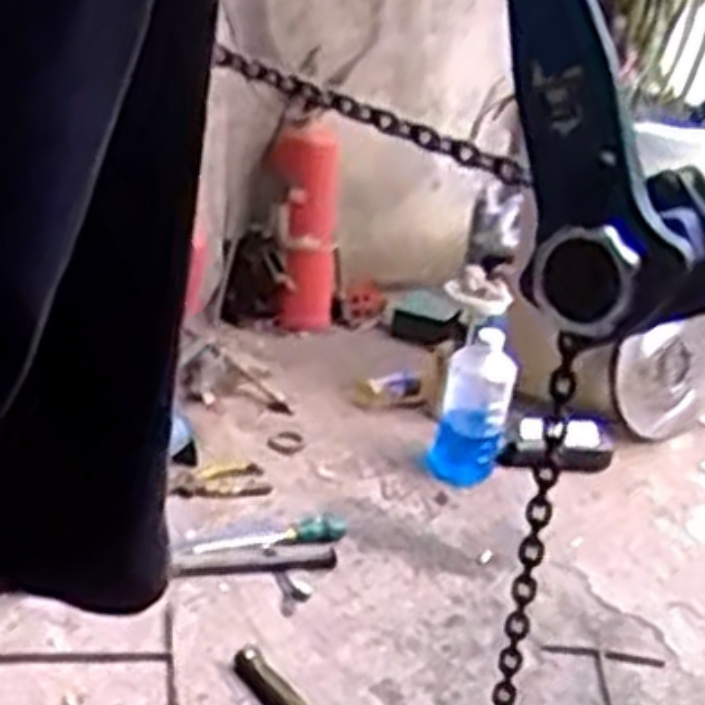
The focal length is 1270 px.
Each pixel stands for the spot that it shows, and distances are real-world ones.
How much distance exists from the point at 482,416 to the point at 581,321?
5.334ft

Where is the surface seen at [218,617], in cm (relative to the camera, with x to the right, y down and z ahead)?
(-20.4, 40.6, 191.4)

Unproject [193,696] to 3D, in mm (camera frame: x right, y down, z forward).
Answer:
(-216, 467, 1690)

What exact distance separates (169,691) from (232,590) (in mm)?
284

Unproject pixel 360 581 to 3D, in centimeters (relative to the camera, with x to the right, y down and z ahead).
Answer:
(1.3, 37.8, 206.0)

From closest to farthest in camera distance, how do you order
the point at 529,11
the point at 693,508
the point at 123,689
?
1. the point at 529,11
2. the point at 123,689
3. the point at 693,508

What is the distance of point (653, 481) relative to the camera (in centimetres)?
262.4

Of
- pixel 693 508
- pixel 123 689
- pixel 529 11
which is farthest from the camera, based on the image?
pixel 693 508

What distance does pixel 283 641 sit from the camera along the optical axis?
1.857 meters

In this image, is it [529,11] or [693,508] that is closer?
[529,11]

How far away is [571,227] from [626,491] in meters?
1.873

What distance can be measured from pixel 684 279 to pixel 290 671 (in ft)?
3.740

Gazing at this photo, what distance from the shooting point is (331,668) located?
1.806 meters

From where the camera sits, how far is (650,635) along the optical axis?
2009mm

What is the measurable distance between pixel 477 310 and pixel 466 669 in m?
0.931

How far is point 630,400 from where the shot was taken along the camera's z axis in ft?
9.039

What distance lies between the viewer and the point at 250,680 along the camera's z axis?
1.750 metres

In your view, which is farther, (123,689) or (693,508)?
(693,508)

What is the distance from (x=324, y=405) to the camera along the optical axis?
2837 mm

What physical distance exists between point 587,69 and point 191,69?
549mm

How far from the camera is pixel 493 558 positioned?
7.052 ft

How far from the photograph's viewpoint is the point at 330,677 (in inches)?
69.99
